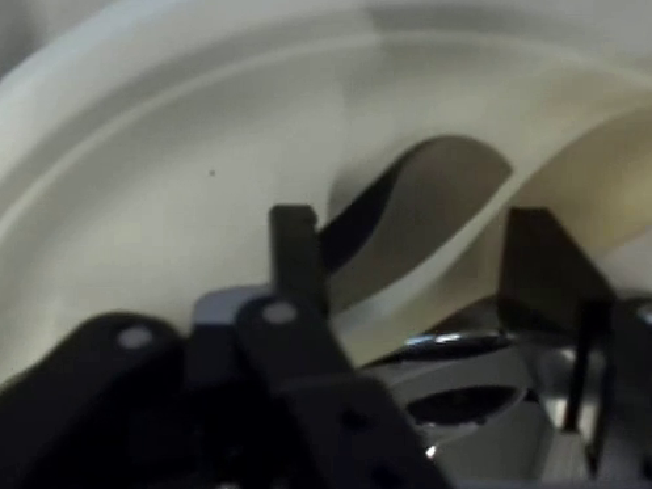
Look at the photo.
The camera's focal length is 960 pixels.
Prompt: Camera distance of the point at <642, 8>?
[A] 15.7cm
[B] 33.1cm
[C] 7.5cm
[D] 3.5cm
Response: [A]

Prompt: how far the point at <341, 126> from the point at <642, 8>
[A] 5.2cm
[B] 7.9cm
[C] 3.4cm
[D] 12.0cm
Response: [A]

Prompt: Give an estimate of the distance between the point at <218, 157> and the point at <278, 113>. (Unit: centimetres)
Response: 1.4cm

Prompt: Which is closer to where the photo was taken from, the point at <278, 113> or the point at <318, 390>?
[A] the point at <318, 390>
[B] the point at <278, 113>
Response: [A]

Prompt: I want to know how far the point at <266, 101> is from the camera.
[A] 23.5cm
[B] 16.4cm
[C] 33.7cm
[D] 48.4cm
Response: [B]

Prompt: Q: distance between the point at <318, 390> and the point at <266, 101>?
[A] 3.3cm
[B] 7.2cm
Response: [B]

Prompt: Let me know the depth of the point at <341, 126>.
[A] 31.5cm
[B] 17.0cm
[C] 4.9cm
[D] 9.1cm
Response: [B]

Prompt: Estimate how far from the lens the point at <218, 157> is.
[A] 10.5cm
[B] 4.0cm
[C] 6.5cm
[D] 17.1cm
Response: [D]

